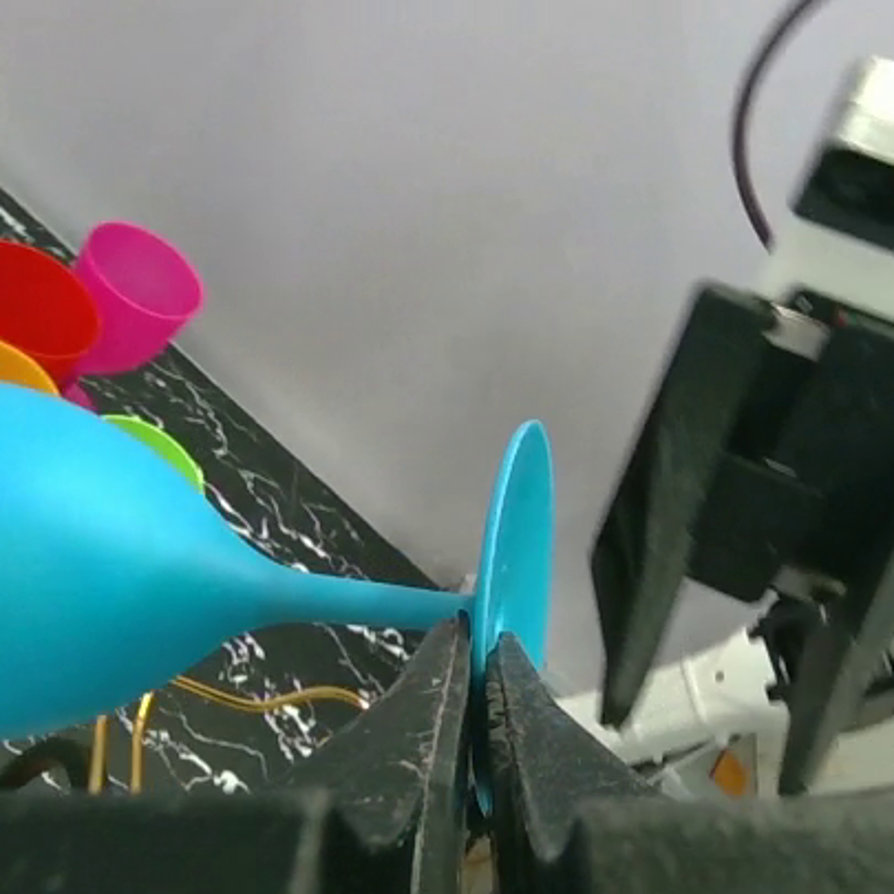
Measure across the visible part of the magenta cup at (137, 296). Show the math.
True span: about 9.6 cm
Endpoints: (135, 227), (141, 366)
Span in the image = sqrt((141 - 135)^2 + (366 - 227)^2) = 139 px
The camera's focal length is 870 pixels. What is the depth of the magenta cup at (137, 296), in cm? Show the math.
Depth = focal length * true span / span in the image = 870 * 9.6 / 139 = 60.1 cm
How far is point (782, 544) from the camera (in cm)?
27.4
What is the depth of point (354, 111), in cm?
69.6
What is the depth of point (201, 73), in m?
0.71
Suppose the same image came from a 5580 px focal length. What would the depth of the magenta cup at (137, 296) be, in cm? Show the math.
Depth = focal length * true span / span in the image = 5580 * 9.6 / 139 = 385.4 cm
